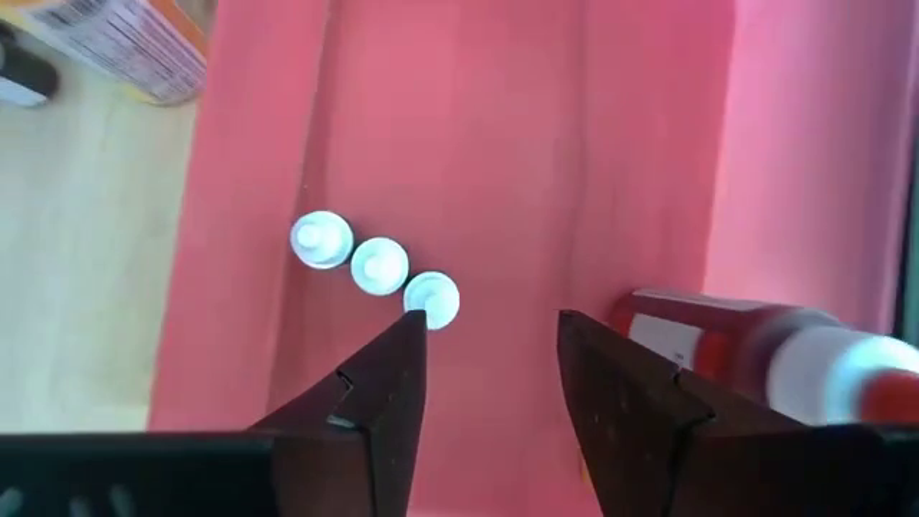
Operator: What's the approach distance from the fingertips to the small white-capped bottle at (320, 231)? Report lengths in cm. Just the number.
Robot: 2.8
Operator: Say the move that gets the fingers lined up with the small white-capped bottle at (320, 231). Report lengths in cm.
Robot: 4.8 left and 1.7 up
